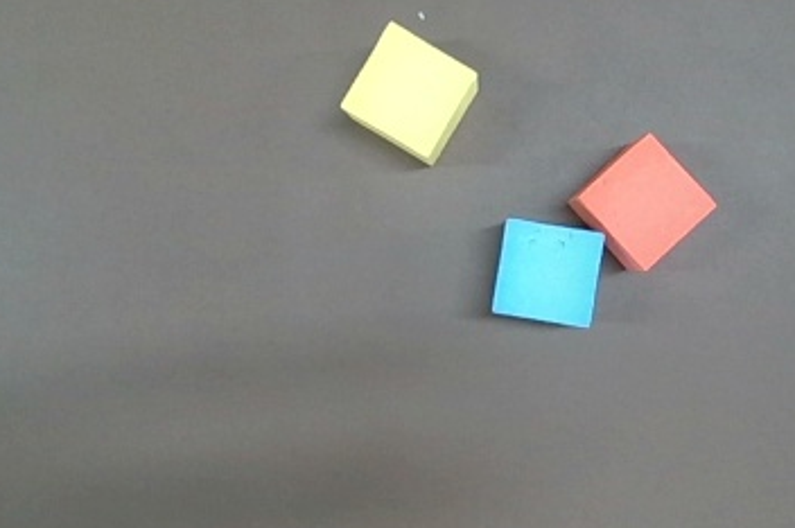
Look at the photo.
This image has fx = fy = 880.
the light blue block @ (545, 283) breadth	5.9 cm
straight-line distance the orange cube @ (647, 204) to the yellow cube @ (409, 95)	15.7 cm
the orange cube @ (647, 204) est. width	6.2 cm
